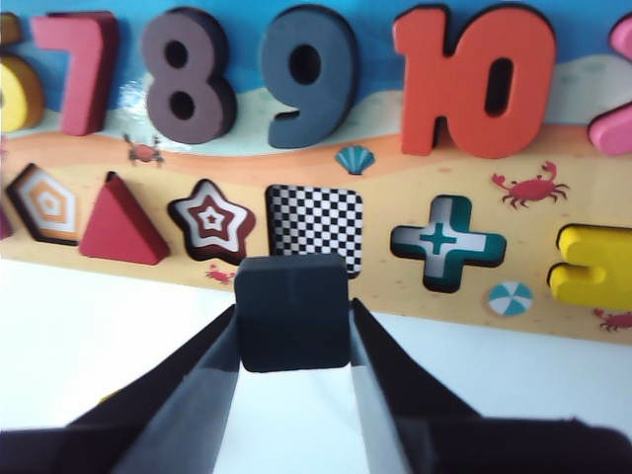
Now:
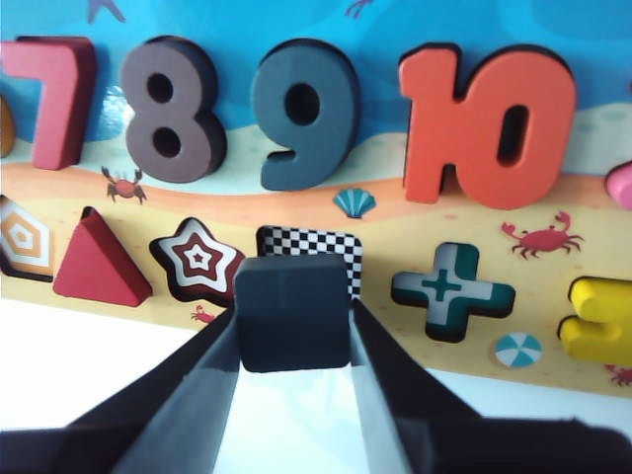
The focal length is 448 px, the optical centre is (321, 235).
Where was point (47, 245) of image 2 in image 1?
[73, 211]
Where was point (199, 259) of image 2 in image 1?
[213, 220]
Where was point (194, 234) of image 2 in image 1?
[207, 196]
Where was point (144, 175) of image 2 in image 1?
[162, 138]
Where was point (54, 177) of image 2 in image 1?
[80, 144]
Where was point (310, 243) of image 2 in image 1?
[315, 201]
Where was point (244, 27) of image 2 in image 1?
out of view
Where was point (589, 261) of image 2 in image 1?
[575, 208]
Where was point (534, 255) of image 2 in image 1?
[523, 204]
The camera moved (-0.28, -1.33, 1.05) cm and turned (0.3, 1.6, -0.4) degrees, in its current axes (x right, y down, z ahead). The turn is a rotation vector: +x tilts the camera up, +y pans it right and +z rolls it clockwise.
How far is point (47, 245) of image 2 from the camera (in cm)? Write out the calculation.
Same point in image 1: (73, 211)
Lens distortion: small
With the camera's turn undone = (73, 211) rotated by (-0.3, -1.6, 0.4) degrees = (57, 211)
Parallax in y = 211 - 245 = -34 px
Pixels from centre = 211 - 235 = -24 px
Depth = (focal length * move down - pixels from centre * move ahead) / parallax = (448 * (-1.33) - (-24) * 1.05) / (-34) = (-595.84 - (-25.2)) / (-34) = -570.64 / (-34) = 16.8 cm
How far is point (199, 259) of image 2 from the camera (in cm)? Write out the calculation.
Same point in image 1: (213, 220)
Lens distortion: small
With the camera's turn undone = (213, 220) rotated by (-0.3, -1.6, 0.4) degrees = (200, 221)
Parallax in y = 221 - 259 = -38 px
Pixels from centre = 221 - 235 = -14 px
Depth = (focal length * move down - pixels from centre * move ahead) / parallax = (448 * (-1.33) - (-14) * 1.05) / (-38) = (-595.84 - (-14.7)) / (-38) = -581.14 / (-38) = 15.3 cm
